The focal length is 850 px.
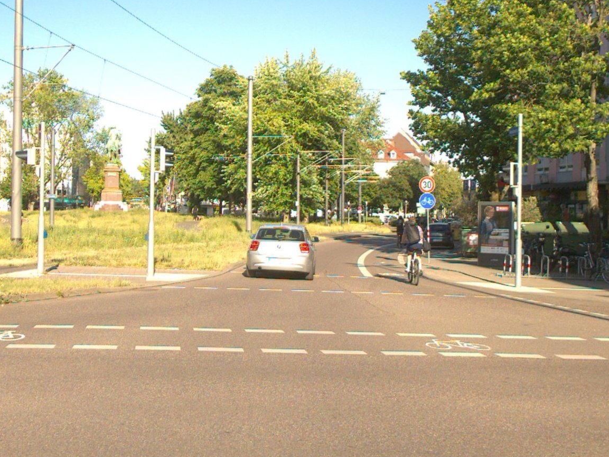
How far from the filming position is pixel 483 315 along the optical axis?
14.8 metres

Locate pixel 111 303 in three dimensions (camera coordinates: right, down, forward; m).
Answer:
(-3.31, 1.23, 14.46)

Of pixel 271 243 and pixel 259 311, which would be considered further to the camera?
pixel 271 243

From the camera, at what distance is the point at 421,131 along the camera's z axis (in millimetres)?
45159

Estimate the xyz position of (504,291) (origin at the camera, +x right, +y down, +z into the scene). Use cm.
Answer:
(495, 148, 2175)

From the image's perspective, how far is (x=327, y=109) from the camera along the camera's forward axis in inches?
3043

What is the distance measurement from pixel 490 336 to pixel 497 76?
22.3 meters

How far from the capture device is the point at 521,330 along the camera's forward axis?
12661 mm

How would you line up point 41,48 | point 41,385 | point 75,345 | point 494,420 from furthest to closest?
point 41,48
point 75,345
point 41,385
point 494,420

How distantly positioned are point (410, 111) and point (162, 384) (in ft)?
122

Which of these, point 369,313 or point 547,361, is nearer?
point 547,361

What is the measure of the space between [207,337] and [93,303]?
4378 mm

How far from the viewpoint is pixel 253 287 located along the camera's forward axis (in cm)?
1911

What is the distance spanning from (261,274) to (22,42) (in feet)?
42.0

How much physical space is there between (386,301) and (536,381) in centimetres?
837

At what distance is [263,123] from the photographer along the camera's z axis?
76.7 metres

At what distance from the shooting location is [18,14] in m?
29.3

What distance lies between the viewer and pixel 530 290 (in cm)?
2190

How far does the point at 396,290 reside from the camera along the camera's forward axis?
66.1 feet

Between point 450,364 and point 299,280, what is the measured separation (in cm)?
1320

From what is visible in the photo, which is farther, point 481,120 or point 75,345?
point 481,120

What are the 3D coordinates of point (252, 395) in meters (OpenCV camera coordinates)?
(-0.44, 1.34, 7.19)

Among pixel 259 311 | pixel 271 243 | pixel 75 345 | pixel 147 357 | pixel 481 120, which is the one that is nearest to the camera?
pixel 147 357
